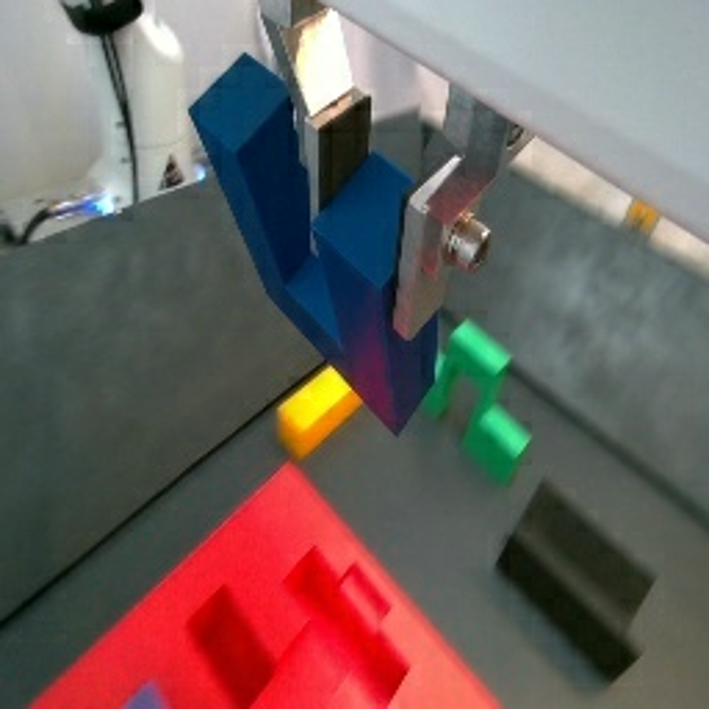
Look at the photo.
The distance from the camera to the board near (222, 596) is 341 mm.
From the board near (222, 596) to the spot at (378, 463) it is 210 mm.
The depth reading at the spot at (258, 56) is 980 mm.
